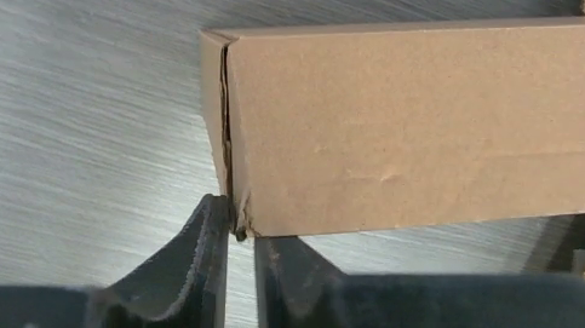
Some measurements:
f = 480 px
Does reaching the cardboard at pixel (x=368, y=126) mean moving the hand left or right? right
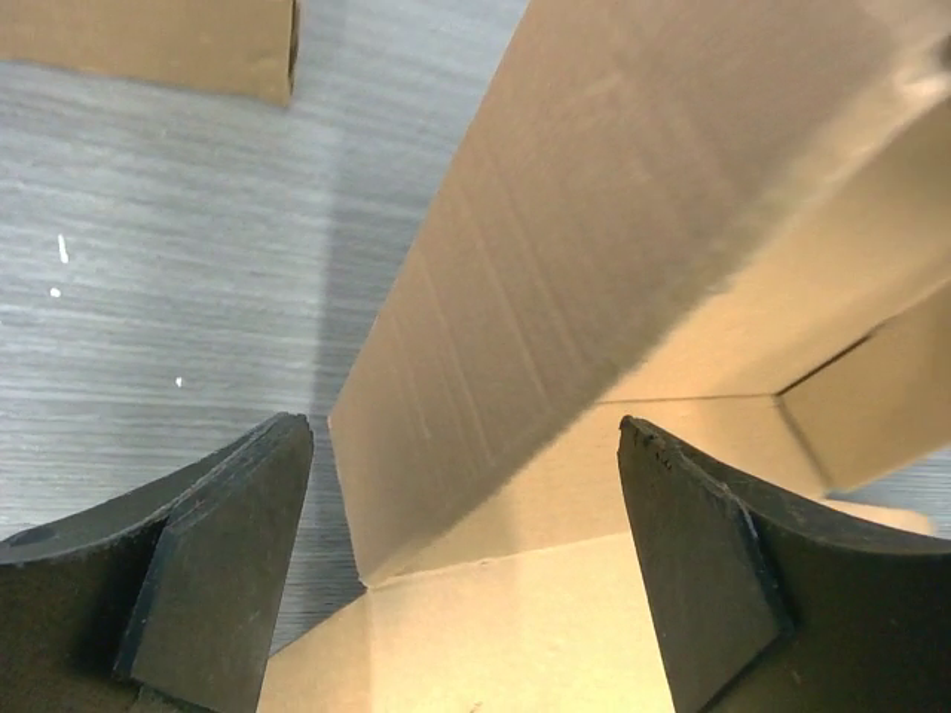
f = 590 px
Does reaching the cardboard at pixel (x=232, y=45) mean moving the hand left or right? left
